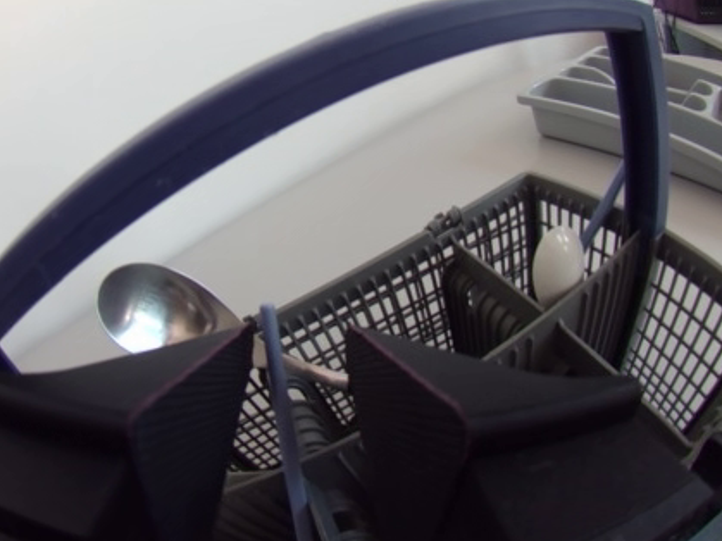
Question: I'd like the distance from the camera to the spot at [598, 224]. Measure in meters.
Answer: 0.151 m

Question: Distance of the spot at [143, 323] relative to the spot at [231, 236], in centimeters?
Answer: 38.7 cm

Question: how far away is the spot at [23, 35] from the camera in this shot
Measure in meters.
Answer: 0.285 m

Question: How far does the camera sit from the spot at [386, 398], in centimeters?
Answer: 7.7 cm

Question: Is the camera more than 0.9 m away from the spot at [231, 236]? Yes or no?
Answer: no

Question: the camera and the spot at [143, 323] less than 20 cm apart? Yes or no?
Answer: yes

